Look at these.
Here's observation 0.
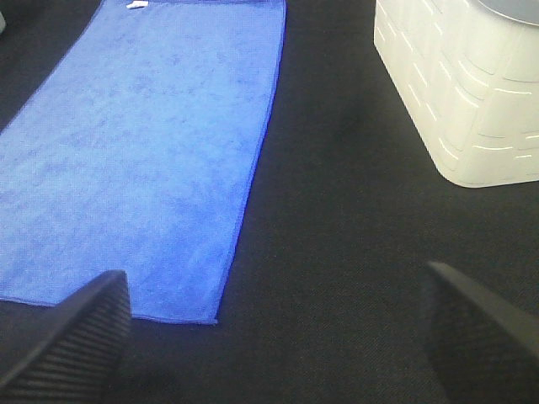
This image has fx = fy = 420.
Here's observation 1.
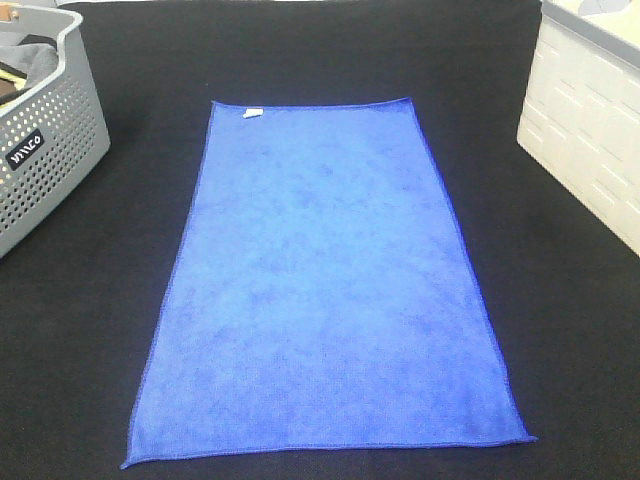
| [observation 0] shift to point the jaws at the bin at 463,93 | 18.0 cm to the right, 1.5 cm up. |
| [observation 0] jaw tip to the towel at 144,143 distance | 43.5 cm. |
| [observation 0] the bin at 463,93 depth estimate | 38.2 cm. |
